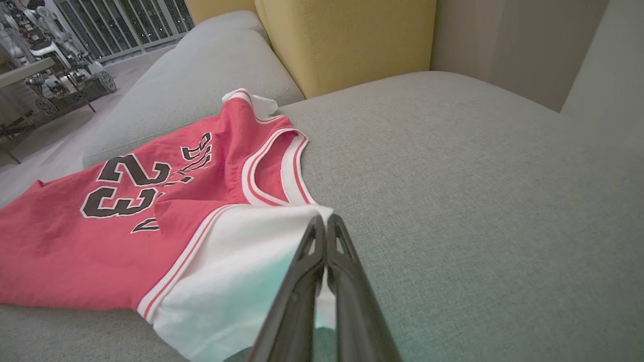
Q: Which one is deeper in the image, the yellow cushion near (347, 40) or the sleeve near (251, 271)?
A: The farther one is the yellow cushion.
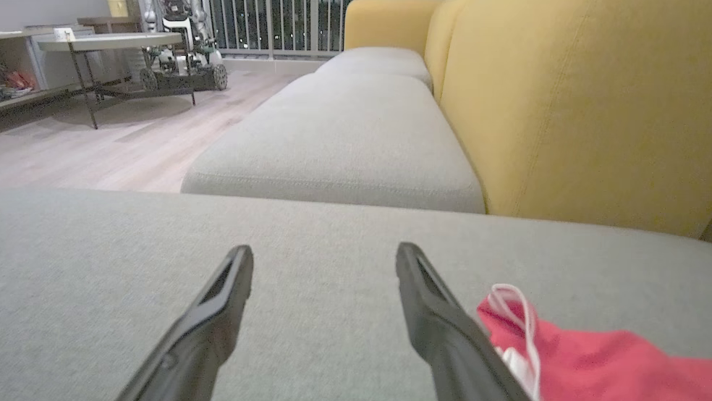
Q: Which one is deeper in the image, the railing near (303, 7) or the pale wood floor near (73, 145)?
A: The farther one is the railing.
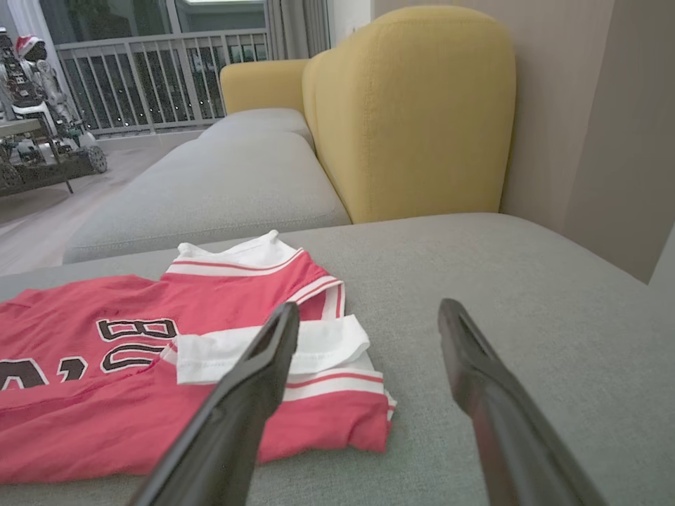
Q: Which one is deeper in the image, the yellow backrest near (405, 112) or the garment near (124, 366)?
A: The farther one is the yellow backrest.
